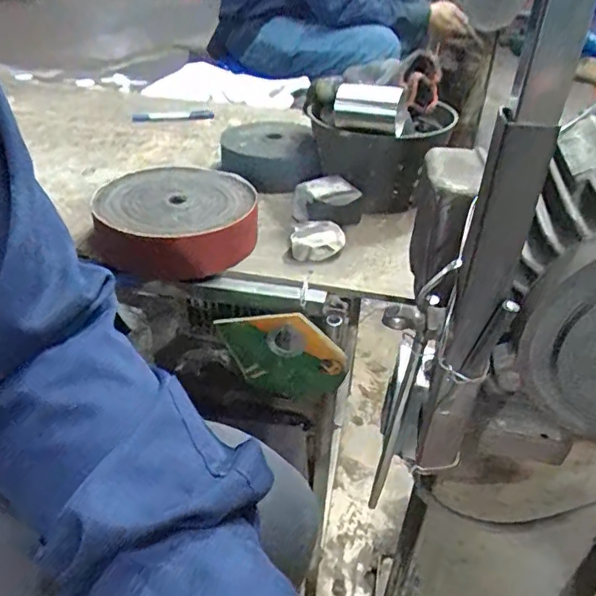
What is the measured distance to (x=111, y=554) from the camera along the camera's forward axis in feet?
0.783

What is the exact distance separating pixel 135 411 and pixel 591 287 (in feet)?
0.835

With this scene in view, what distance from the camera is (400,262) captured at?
1.883 feet

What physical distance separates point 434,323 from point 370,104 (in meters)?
0.349

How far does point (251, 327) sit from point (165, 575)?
311 millimetres

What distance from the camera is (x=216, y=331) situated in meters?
0.552

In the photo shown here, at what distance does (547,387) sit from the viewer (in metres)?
0.347

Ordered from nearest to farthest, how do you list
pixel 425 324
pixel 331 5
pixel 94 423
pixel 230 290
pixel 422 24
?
pixel 94 423, pixel 425 324, pixel 230 290, pixel 331 5, pixel 422 24

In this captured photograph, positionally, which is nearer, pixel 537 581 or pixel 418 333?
pixel 418 333

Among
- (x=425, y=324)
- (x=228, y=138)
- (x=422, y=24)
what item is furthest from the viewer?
(x=422, y=24)

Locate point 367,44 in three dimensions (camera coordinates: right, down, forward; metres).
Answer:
(0.170, -0.615, 1.316)

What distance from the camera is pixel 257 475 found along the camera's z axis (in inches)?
10.87

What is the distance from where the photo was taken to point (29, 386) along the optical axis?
0.884 feet

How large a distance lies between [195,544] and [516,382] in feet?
0.740

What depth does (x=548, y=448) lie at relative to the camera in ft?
1.296

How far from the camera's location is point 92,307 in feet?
1.000

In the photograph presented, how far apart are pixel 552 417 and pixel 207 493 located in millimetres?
244

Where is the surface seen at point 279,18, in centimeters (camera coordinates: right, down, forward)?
(-5.1, -77.3, 150.1)

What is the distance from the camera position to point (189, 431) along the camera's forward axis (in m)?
0.297

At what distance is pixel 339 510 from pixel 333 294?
2.493 ft

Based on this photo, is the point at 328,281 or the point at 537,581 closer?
the point at 328,281

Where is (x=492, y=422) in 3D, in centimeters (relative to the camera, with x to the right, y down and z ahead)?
(14.2, 9.1, 39.8)
